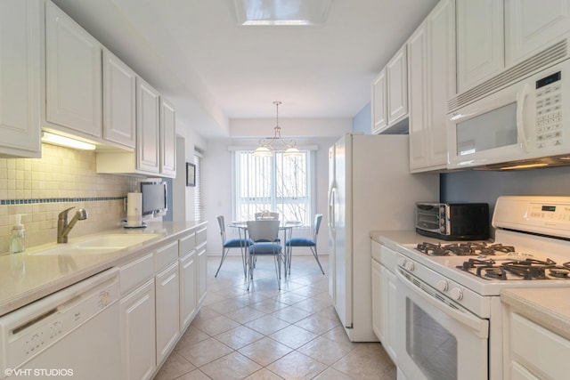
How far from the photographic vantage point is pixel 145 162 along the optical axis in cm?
248

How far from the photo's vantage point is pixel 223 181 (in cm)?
572

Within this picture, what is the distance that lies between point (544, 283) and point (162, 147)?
284 cm

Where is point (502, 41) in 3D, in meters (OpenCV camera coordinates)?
(0.95, -0.65, 1.31)

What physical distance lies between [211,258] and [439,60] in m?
4.84

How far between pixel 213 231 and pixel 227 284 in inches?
76.4

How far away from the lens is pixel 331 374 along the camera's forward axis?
1.95m

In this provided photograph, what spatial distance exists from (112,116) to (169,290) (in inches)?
48.6

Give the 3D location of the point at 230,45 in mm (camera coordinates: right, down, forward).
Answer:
(-468, -1232, 2555)

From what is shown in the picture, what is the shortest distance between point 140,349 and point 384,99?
266 cm

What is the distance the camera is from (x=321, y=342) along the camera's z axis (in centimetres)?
237

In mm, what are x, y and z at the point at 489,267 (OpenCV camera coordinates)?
(796, 302, 1166)

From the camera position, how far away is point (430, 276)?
1.35m

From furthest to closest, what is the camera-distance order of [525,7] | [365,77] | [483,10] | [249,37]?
[365,77] > [249,37] > [483,10] > [525,7]

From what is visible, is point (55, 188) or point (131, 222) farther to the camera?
point (131, 222)

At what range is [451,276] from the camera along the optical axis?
1.18 m

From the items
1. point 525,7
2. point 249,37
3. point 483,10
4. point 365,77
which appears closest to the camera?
point 525,7

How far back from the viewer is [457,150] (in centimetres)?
161

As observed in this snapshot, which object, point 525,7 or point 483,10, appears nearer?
point 525,7

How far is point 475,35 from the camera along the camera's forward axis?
1501 mm

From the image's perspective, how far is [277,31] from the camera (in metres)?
2.32

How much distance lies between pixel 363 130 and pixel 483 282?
3.78 metres
